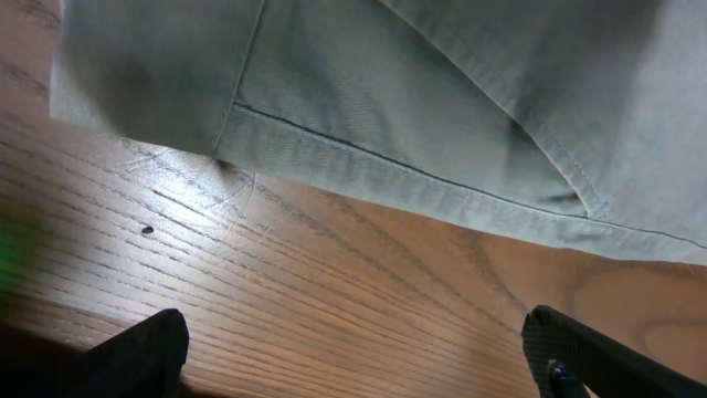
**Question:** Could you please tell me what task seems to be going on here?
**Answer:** Possibly handling or folding fabric

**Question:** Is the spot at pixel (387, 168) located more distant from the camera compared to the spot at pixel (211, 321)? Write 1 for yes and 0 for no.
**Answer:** 0

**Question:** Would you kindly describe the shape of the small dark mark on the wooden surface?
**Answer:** Small and roughly oval

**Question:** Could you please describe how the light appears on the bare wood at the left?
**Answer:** A bright, glossy reflection

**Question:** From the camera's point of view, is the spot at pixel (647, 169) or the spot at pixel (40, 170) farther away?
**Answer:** Looks like the spot at pixel (647, 169).

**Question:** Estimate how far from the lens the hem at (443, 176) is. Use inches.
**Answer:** Somewhere near 5.3in.

